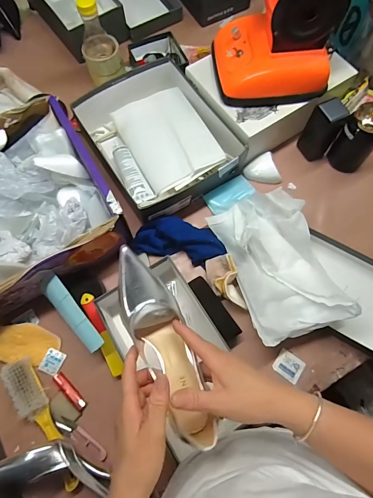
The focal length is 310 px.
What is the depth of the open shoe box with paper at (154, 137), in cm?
70.3
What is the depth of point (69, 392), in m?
0.56
